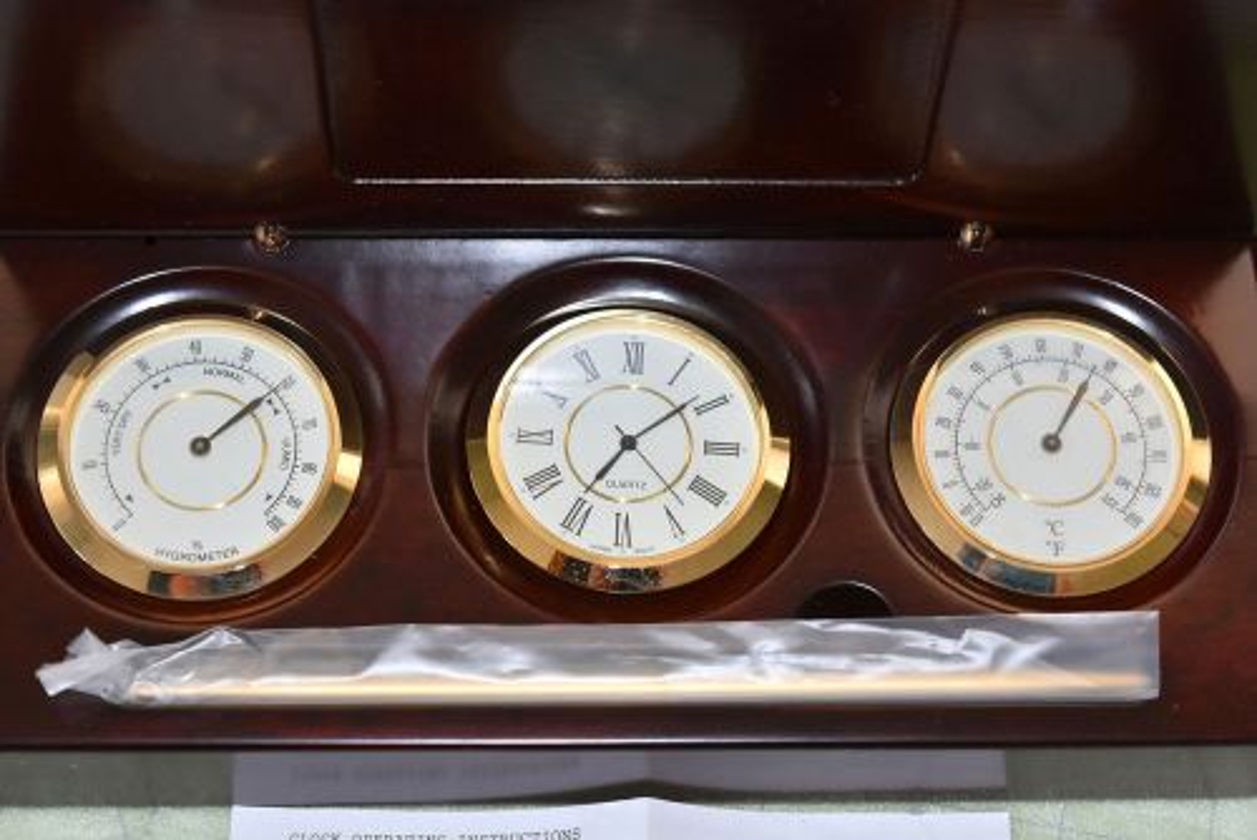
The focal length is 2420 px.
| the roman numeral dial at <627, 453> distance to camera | 0.543 m. |
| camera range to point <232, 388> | 0.546 m. |
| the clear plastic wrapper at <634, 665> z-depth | 0.517 m. |
